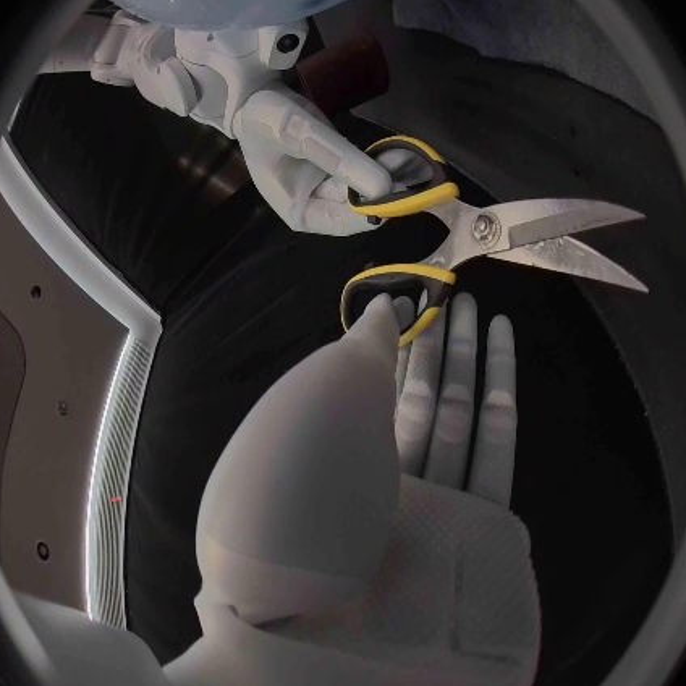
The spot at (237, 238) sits 44.7 in from the camera.
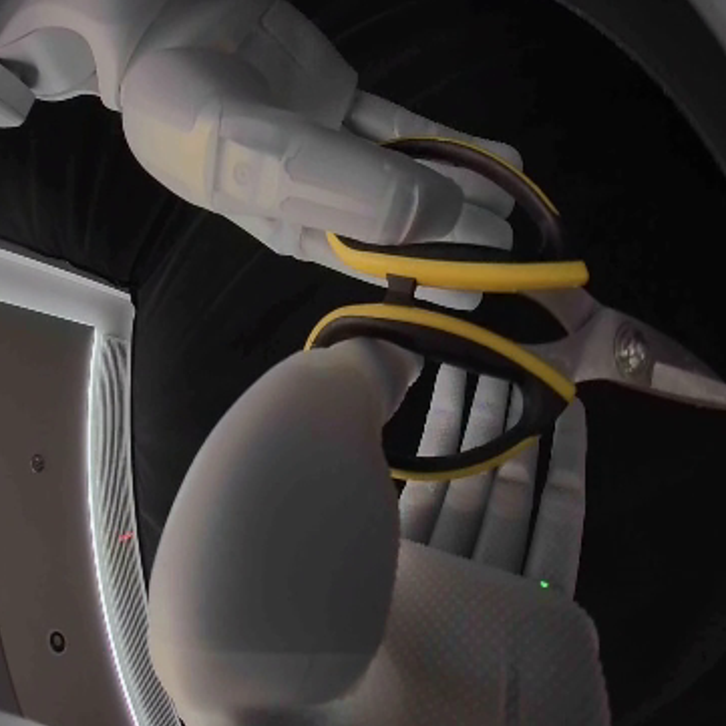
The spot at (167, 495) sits 28.9 in from the camera.
